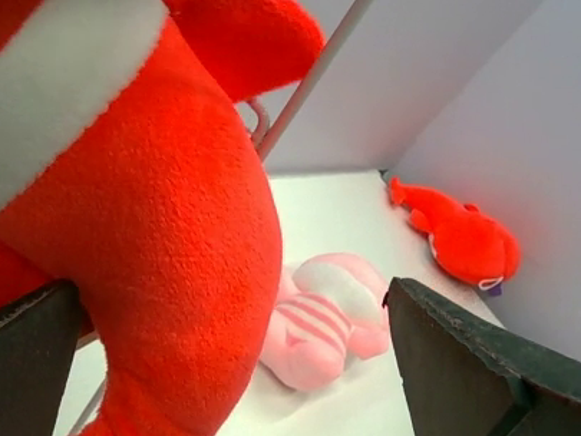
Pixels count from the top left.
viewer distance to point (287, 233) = 27.2 inches
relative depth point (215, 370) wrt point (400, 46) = -22.0 inches
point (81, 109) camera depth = 4.7 inches
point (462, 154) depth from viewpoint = 35.2 inches
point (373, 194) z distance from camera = 34.6 inches
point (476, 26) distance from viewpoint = 29.9 inches
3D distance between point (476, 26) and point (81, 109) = 29.1 inches
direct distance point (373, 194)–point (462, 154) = 6.1 inches
